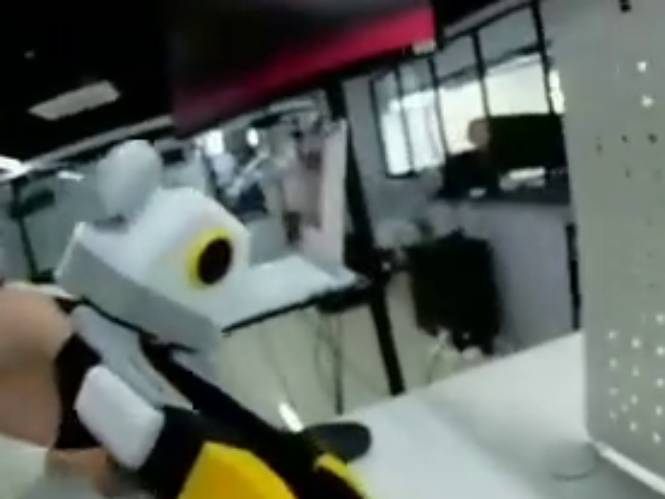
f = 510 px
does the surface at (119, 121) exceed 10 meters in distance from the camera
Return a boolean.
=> False
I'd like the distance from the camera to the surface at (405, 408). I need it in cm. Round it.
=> Approximately 58 centimeters.
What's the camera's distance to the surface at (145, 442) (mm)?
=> 151 millimeters from the camera.
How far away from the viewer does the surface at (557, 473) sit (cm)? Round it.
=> Depth: 39 centimeters.
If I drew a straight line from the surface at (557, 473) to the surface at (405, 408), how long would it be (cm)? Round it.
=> Somewhere around 22 centimeters.
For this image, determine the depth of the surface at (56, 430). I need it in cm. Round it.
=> About 20 centimeters from the camera.
